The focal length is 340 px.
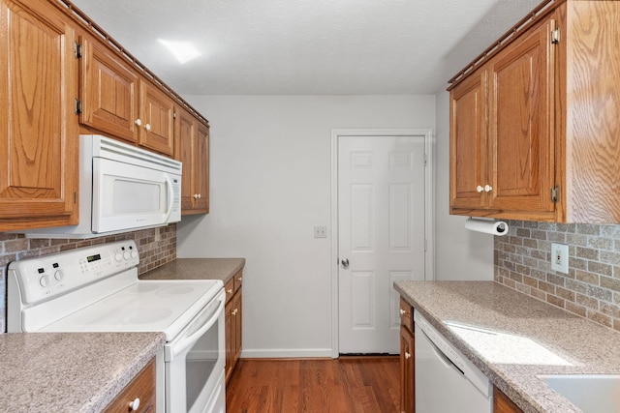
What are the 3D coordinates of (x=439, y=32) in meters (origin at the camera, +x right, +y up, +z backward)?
(0.73, 0.98, -1.92)

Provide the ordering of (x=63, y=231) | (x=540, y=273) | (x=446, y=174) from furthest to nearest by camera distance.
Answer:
(x=446, y=174) → (x=540, y=273) → (x=63, y=231)

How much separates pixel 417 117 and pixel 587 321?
2.11 metres

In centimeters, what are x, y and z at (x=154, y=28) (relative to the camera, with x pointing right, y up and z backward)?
(-85, 97, -186)

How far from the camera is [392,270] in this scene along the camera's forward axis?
308cm

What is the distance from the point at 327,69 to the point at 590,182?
179cm

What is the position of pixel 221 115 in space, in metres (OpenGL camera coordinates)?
(-0.79, 0.81, -3.04)

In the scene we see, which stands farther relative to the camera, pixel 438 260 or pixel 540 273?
pixel 438 260

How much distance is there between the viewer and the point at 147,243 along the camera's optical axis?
2484 mm

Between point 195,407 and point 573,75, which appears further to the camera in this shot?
point 195,407

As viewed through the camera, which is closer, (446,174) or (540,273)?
(540,273)

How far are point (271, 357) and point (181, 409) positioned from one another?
1.75 m

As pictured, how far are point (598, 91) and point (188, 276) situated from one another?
7.46 ft

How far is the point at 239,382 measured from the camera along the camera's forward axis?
2625mm

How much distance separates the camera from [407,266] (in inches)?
121

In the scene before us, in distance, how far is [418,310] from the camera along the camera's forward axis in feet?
5.64

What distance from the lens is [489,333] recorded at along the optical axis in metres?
1.28

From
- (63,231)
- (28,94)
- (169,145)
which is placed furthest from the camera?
(169,145)

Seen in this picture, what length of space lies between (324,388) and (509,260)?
5.18 ft

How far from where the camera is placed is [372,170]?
3080 mm

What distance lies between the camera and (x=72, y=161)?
124 centimetres

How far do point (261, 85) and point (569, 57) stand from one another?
2.13m

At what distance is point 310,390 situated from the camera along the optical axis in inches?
98.7
